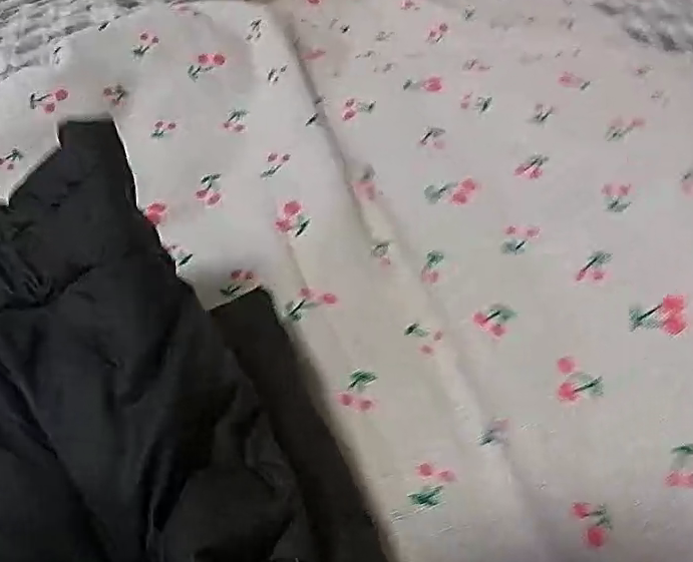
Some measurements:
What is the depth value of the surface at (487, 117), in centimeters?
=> 24.9 cm
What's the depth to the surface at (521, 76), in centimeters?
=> 27.5 cm
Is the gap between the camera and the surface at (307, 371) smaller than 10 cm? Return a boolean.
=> false
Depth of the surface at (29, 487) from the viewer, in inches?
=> 4.9 in
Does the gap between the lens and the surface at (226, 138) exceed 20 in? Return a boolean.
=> false
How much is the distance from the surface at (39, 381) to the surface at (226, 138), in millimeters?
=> 153 mm
